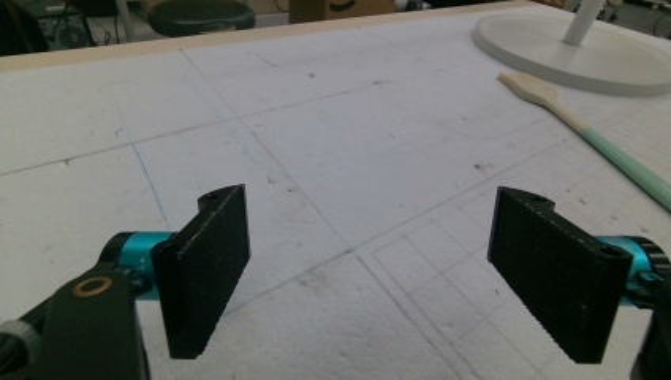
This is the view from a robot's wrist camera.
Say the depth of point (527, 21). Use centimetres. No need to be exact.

44 centimetres

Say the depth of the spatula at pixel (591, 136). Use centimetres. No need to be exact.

24 centimetres

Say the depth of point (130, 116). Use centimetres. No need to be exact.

22 centimetres

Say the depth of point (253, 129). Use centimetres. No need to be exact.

22 centimetres

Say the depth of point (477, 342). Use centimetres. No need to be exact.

13 centimetres

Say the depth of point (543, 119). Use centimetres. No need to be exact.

27 centimetres

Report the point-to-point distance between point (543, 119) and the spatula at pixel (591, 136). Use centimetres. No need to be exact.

3 centimetres

